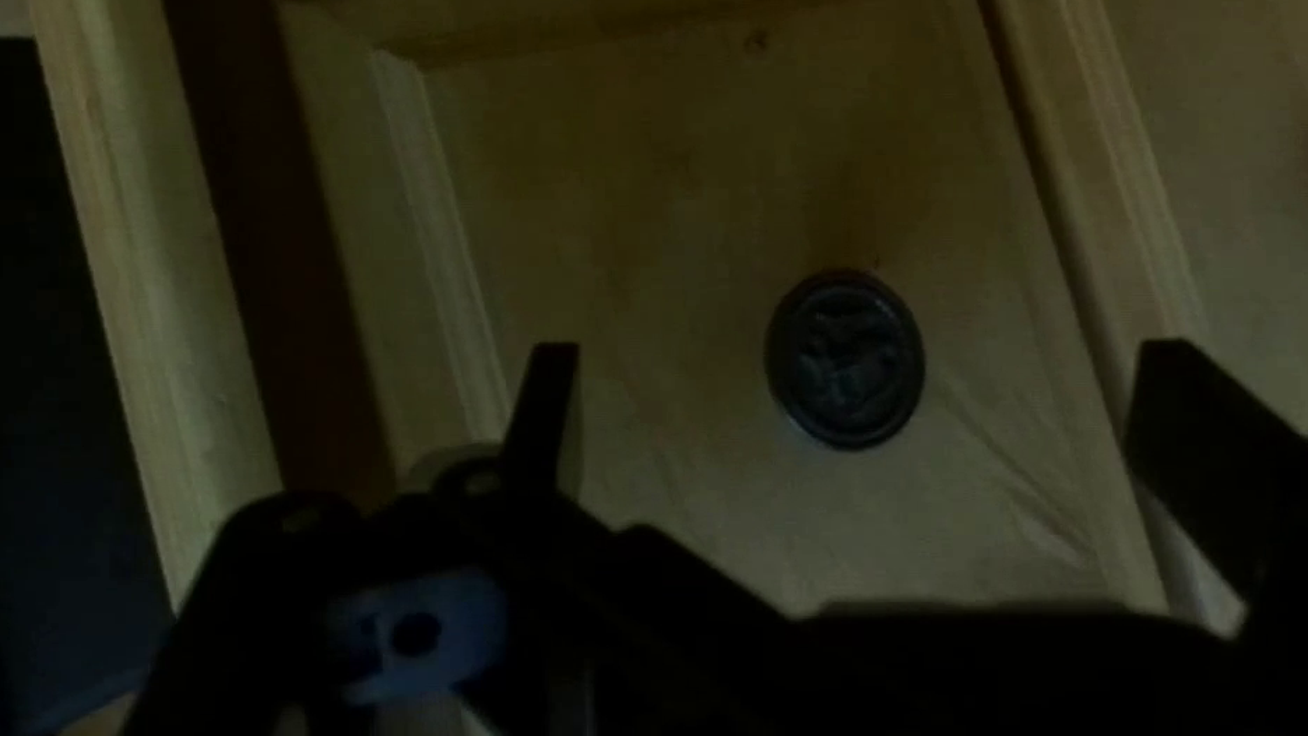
**Question:** Would the round dark knob make it through a 4.7 cm-wide passage?
**Answer:** Yes

**Question:** Distance of the round dark knob @ (x=846, y=361) relative to the panelled light-wood drawer @ (x=633, y=218), in cm?
**Answer:** 4.5

